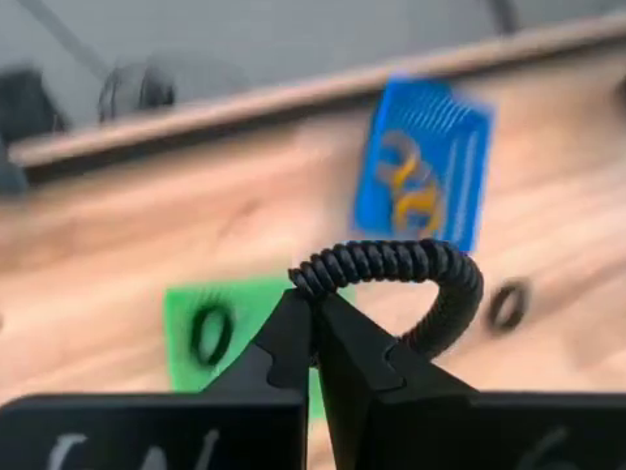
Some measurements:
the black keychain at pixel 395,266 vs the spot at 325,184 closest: the black keychain at pixel 395,266
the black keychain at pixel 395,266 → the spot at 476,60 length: 454 mm
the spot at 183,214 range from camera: 381 mm
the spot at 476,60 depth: 480 mm
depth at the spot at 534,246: 491 mm
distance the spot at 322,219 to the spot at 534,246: 248 mm
